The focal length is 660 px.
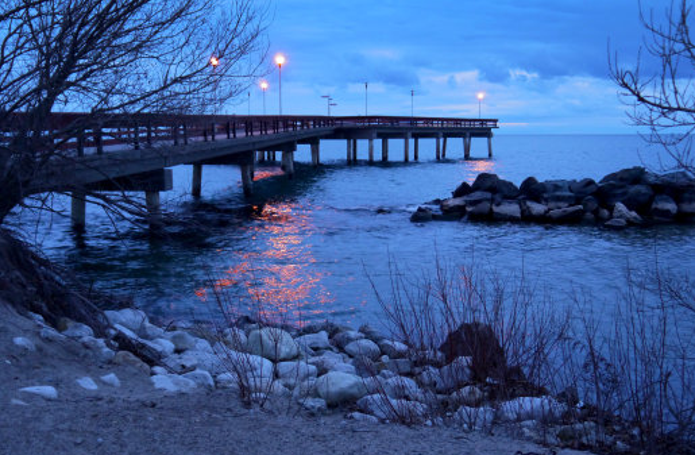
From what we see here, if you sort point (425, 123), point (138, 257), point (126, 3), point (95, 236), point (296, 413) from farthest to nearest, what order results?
1. point (425, 123)
2. point (95, 236)
3. point (138, 257)
4. point (126, 3)
5. point (296, 413)

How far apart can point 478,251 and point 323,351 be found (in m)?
11.6

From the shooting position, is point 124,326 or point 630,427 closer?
point 630,427

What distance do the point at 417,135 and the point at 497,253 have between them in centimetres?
5978

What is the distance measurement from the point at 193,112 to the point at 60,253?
38.1 ft

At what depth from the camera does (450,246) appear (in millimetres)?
21359

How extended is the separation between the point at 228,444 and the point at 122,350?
119 inches

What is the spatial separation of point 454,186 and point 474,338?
40.0m

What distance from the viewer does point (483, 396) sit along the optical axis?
6.34 m

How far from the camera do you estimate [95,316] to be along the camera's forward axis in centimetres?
799

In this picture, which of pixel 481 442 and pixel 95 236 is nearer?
pixel 481 442

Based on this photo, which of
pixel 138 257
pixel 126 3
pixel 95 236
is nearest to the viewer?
pixel 126 3

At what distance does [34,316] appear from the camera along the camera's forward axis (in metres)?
6.74

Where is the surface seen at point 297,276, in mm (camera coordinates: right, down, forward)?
(-1231, 1197, 16281)

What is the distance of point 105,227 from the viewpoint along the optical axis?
25114 millimetres

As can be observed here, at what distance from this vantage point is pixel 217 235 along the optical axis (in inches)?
894

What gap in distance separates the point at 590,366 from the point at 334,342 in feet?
12.0

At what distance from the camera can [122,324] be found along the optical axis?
27.8ft

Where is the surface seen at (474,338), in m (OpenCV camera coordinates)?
(1.35, 1.18, 7.07)

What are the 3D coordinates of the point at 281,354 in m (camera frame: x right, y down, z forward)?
(-0.84, 1.61, 8.40)

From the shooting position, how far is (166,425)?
4.59m

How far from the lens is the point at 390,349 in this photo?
936 centimetres
